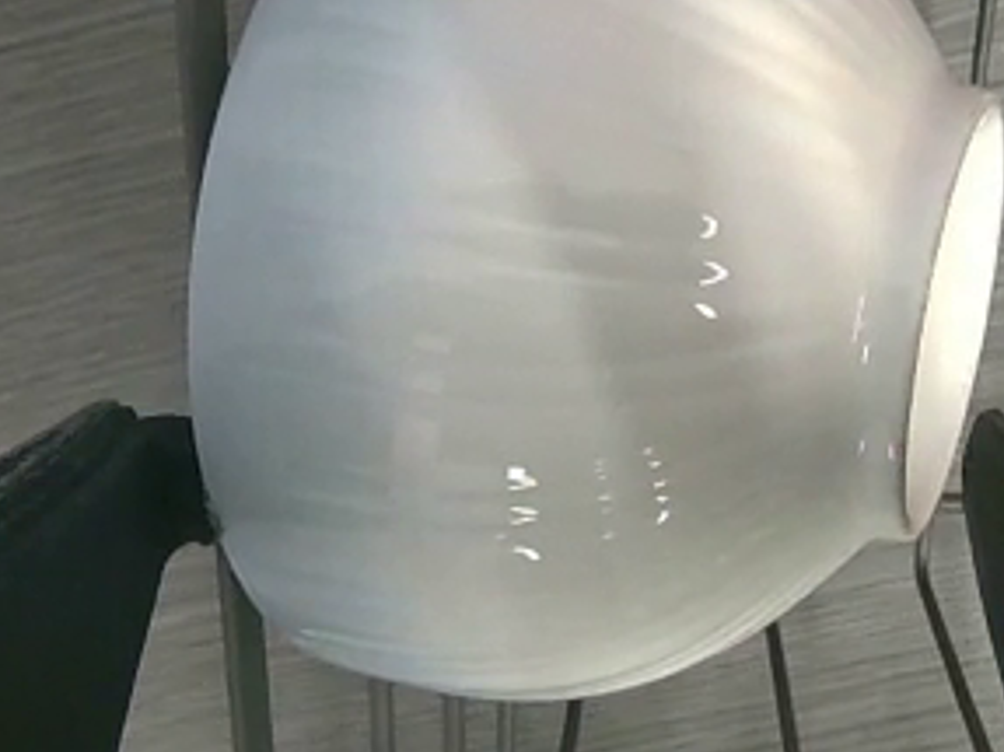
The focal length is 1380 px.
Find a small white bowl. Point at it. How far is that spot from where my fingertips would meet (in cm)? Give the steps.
Where the fingertips would meet: at (566, 438), depth ≈ 14.9 cm
Small white bowl: at (599, 264), depth ≈ 13.7 cm
Ahead = object depth − fingertip depth = 13.7 − 14.9 = -1.2 cm
Right of the fingertips ≈ 0.4 cm
Down from the fingertips ≈ -1.9 cm
Distance = √(ahead² + right² + down²) = √((-1.2)² + 0.4² + (-1.9)²) = 2.3 cm
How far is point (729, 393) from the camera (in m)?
0.14
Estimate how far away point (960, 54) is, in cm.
24.2
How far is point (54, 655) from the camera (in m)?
0.12
